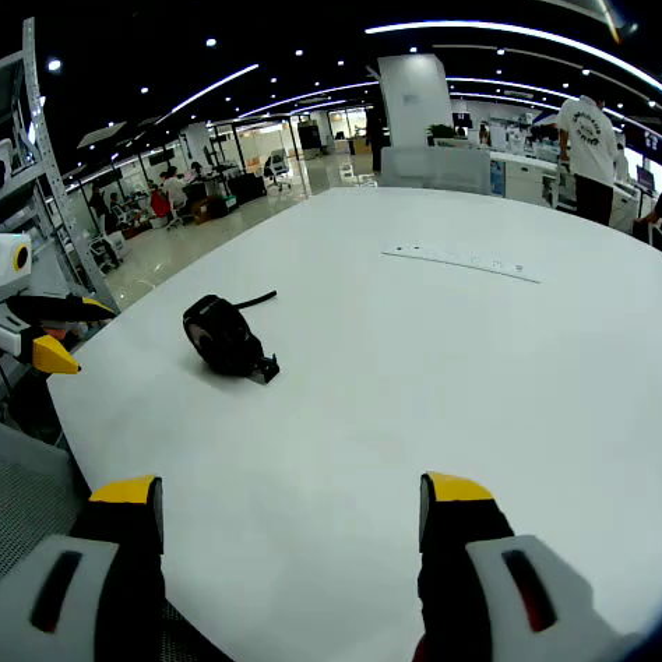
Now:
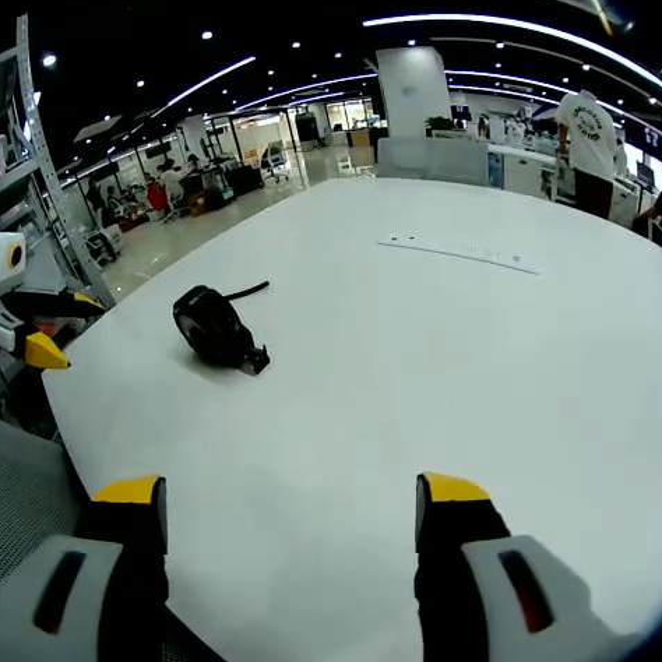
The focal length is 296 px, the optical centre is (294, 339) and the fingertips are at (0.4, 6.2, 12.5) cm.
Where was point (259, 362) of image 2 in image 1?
[269, 371]
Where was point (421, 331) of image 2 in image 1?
[426, 340]
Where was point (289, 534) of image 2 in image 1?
[295, 539]
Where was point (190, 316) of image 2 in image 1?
[200, 325]
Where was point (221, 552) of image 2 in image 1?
[224, 558]
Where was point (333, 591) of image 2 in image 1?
[337, 595]
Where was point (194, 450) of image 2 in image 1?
[200, 455]
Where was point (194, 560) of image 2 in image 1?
[194, 567]
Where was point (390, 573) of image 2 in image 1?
[391, 579]
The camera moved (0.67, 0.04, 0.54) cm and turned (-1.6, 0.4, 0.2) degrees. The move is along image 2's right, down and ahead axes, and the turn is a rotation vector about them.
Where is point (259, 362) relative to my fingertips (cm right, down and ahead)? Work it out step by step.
In image 1: (269, 371)
Lens distortion: small
Without the rotation = (269, 371) rotated by (1.6, -0.4, -0.2) degrees = (267, 363)
Disparity in x = 267 - 259 = 8 px, too small to triangulate
Estimated depth ≈ 31.6 cm
Right of the camera = (x - centre x) · depth / focal length = (259 - 294) · 31.6 / 296 = -3.7 cm
Down from the camera = (y - centre y) · depth / focal length = (362 - 339) · 31.6 / 296 = 2.5 cm
From the fingertips = (right, down, depth) - fingertips = (-3.7, 2.5, 31.6) - (0.4, 6.2, 12.5) = (-4.1, -3.7, 19.1) cm
Between the fingers? no
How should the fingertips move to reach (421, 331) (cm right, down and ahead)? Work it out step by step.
In image 1: (426, 340)
Lens distortion: small
Without the rotation = (426, 340) rotated by (1.6, -0.4, -0.2) degrees = (424, 331)
Disparity in x = 424 - 421 = 3 px, too small to triangulate
Estimated depth ≈ 31.3 cm
Right of the camera ≈ 14.3 cm
Down from the camera ≈ -0.9 cm
From the fingertips = (right, down, depth) - fingertips = (14.3, -0.9, 31.3) - (0.4, 6.2, 12.5) = (13.9, -7.1, 18.8) cm
Between the fingers? no
